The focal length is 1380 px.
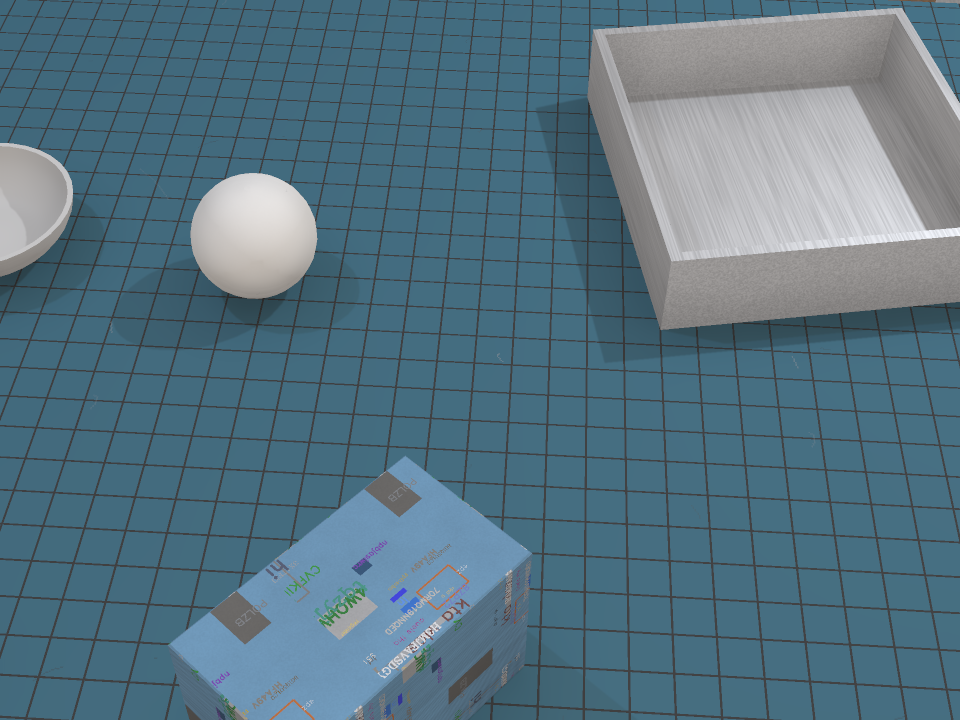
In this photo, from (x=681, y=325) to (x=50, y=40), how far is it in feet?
1.540

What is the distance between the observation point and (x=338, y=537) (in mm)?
544

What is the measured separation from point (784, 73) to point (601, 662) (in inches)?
17.34

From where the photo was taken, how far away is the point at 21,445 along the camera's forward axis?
2.244 feet

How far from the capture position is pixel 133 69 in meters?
0.894

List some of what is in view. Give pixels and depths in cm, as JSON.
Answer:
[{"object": "ball", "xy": [253, 235], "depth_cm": 70.7}]

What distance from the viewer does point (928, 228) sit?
0.796m

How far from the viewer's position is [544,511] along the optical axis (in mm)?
661

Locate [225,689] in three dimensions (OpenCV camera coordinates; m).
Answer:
(-0.092, 0.119, 0.498)

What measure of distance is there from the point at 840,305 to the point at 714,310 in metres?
0.071

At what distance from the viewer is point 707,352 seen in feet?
2.401

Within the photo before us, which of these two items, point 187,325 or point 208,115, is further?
point 208,115

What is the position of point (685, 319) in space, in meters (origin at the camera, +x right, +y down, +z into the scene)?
(0.110, -0.022, 0.739)

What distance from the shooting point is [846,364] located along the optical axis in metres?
0.727

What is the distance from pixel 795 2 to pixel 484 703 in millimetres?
578

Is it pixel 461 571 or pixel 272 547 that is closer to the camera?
pixel 461 571

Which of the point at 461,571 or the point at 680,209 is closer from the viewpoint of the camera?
the point at 461,571

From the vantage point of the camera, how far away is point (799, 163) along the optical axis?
0.834m
